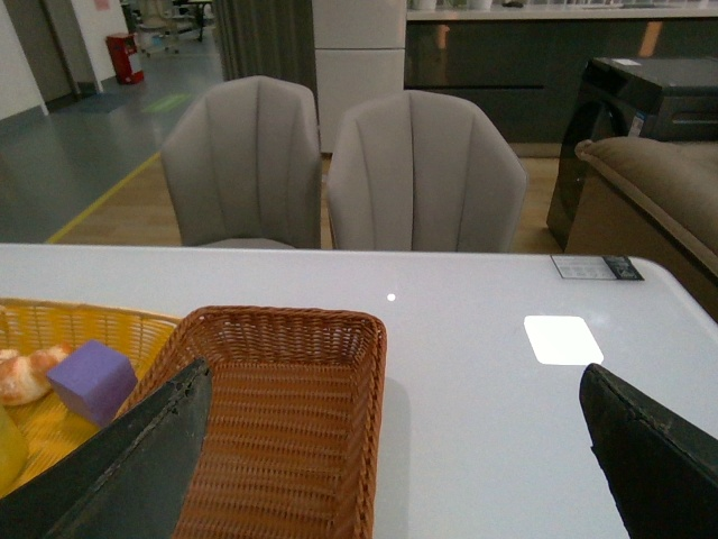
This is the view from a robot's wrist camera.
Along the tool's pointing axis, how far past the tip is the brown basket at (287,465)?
Roughly 0.206m.

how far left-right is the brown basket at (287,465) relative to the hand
For the brown basket at (287,465): 0.078m to the left.

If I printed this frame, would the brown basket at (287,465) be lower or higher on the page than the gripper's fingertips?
The brown basket at (287,465) is lower in the frame.

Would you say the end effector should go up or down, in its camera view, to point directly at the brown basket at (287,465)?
Down from the camera's view.

